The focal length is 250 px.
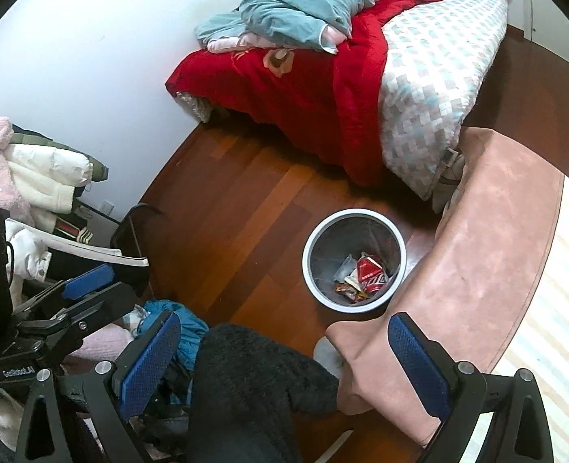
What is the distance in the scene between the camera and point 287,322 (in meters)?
0.838

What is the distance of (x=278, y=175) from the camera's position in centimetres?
112.7

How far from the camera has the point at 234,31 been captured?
797mm

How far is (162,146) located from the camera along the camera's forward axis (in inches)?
57.16

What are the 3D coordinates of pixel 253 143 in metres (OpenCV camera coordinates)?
(-0.166, -0.473, 1.293)

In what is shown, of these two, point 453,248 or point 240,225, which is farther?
point 240,225

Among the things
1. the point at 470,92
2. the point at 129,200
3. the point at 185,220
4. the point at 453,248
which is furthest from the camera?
the point at 129,200

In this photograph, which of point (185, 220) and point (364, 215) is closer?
point (364, 215)

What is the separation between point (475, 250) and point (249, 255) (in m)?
0.838

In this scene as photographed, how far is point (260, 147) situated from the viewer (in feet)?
4.122

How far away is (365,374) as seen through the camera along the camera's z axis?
0.310 meters

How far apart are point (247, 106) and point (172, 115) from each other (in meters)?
0.697

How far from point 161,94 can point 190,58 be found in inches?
11.29

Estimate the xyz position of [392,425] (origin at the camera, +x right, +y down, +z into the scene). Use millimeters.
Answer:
(336, 595, 550)

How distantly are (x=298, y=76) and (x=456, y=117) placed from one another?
18.01 inches

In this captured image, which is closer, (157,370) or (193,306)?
(157,370)

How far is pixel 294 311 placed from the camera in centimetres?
84.3

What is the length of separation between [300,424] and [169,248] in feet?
3.468

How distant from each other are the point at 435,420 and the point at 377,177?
70.5 centimetres

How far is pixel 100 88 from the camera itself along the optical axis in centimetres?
93.8

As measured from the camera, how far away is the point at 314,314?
811 millimetres

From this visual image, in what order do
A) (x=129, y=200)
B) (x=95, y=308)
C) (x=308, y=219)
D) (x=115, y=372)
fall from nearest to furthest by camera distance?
1. (x=115, y=372)
2. (x=95, y=308)
3. (x=308, y=219)
4. (x=129, y=200)

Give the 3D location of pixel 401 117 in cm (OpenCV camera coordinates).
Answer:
(27.6, -27.3, 50.6)
